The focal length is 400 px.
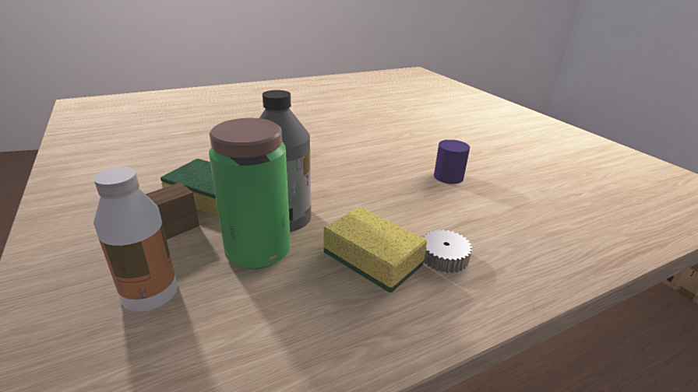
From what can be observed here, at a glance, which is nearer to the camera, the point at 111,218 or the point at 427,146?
the point at 111,218

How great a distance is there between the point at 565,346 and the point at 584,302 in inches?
50.34

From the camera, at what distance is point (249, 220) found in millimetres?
382

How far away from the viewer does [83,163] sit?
2.004 ft

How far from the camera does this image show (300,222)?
1.575 ft

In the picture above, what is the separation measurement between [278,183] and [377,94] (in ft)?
2.138

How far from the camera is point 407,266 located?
0.401m

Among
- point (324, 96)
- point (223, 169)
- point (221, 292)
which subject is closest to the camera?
point (223, 169)

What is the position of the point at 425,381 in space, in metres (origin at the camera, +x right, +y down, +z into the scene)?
(0.061, 0.147, 0.317)

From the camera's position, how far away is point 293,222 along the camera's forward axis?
474 millimetres

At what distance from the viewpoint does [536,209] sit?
0.542 metres

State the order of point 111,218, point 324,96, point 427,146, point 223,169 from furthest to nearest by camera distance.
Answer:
point 324,96 > point 427,146 > point 223,169 > point 111,218

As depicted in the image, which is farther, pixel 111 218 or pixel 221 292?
pixel 221 292

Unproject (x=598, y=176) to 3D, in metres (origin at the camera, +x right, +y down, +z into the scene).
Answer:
(0.393, -0.030, 0.633)

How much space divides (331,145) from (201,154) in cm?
21.6

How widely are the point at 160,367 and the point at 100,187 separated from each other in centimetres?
14.9

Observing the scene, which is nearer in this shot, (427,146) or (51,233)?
(51,233)

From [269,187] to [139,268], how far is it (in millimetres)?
130

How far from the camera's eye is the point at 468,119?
0.843 m

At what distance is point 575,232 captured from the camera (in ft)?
1.633

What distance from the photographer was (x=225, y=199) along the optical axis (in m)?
0.376

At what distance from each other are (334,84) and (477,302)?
0.774 metres

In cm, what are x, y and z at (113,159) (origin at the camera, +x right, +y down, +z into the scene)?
(-36.8, -5.8, 62.8)
